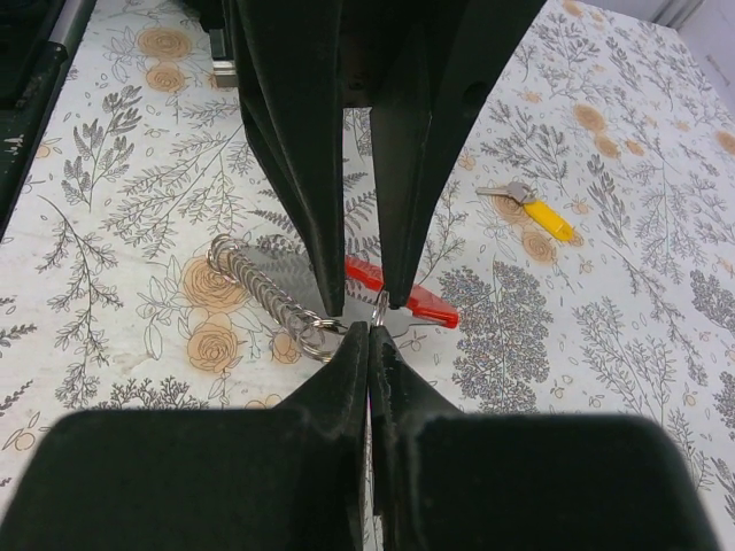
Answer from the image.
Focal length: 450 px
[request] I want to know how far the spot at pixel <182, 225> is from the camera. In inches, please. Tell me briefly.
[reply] Its depth is about 10.8 inches.
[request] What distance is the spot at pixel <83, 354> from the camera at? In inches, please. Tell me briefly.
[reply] 8.8 inches from the camera.
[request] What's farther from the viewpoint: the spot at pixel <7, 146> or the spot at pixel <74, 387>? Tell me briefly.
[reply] It's the spot at pixel <7, 146>.
